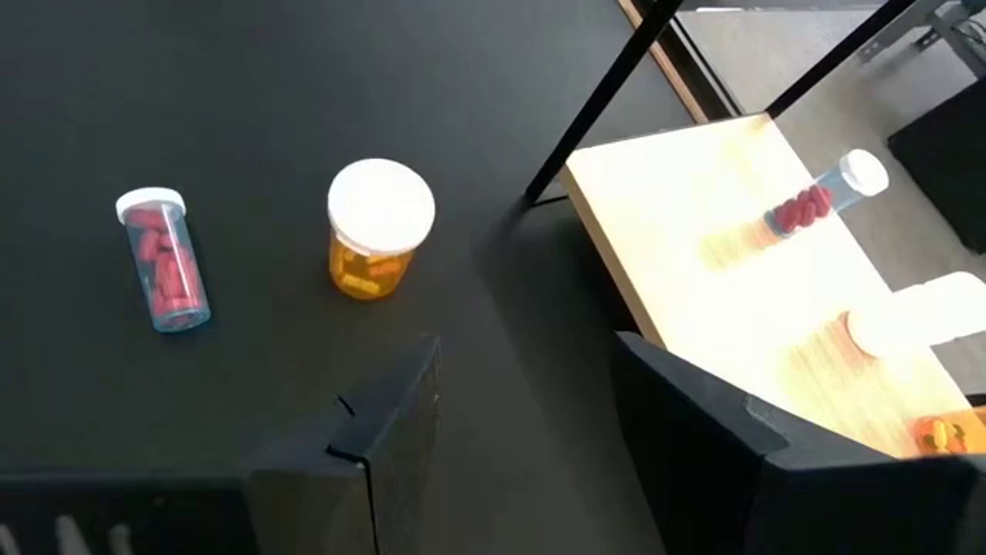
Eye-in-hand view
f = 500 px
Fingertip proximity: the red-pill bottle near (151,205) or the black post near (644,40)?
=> The black post
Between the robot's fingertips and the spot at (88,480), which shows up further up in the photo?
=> The robot's fingertips
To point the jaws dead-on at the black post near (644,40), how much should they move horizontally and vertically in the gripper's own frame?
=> Right: 0.055 m, up: 0.075 m
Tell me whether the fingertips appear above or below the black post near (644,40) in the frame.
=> Below
